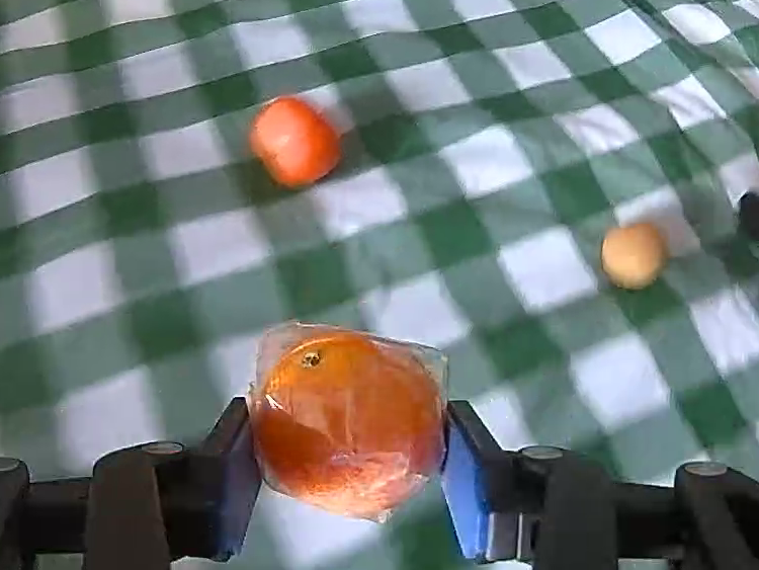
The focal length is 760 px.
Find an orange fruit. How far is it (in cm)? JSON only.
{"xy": [351, 411], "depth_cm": 12.3}
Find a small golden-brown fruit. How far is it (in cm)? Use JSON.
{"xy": [631, 251], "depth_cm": 27.8}
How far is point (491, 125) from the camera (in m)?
0.335
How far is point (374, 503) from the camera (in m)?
0.125
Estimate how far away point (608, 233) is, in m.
0.301
